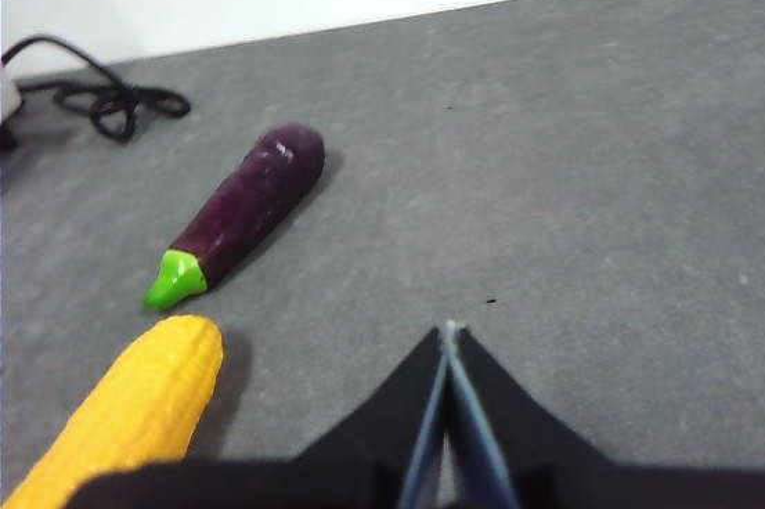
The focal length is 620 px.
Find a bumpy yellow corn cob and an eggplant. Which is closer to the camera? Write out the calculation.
Bumpy yellow corn cob: pixel (136, 419), depth ≈ 22.6 cm
Eggplant: pixel (278, 173), depth ≈ 38.6 cm
Comparison: 22.6 < 38.6
Closer to the camera: bumpy yellow corn cob
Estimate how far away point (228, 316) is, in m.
0.328
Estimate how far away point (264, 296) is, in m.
0.338
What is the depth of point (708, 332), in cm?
28.1
